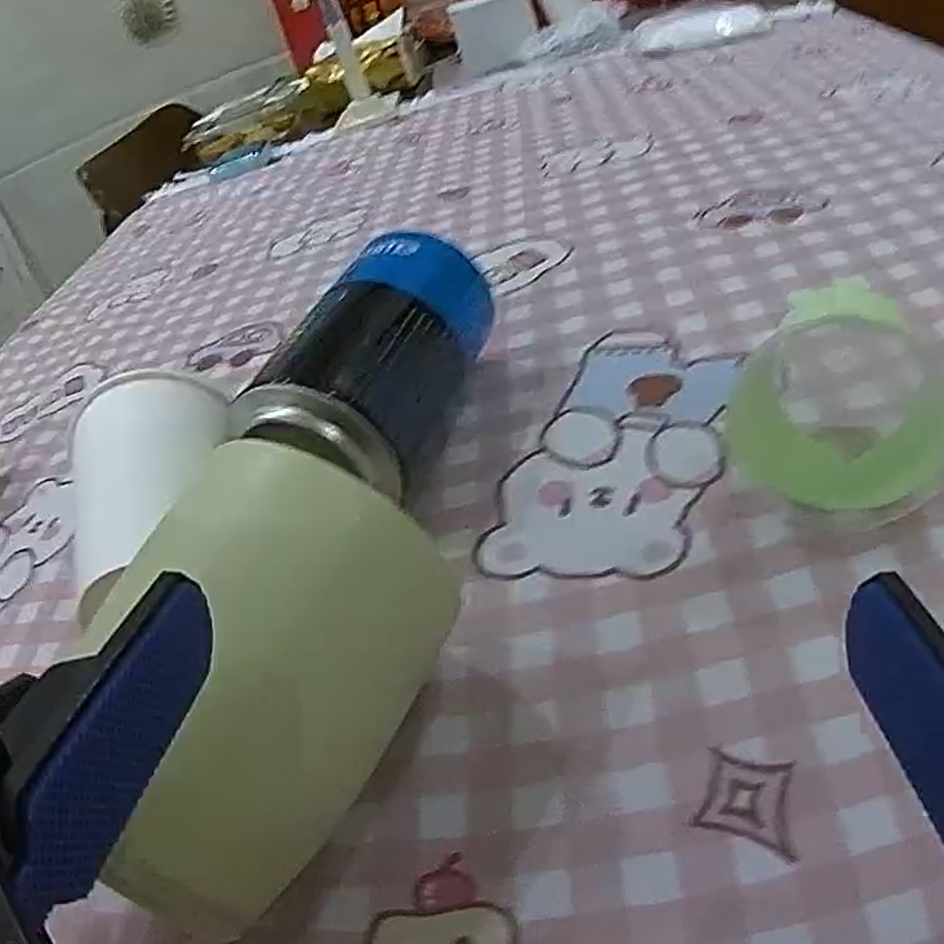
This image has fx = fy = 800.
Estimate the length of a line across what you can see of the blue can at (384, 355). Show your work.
Real size ≈ 6.4 cm
Endpoints: (303, 322), (464, 388)
Size in the image = √((464 − 303)² + (388 − 322)²) = 174 px
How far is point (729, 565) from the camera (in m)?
0.215
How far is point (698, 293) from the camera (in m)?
0.345
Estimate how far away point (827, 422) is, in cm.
24.7
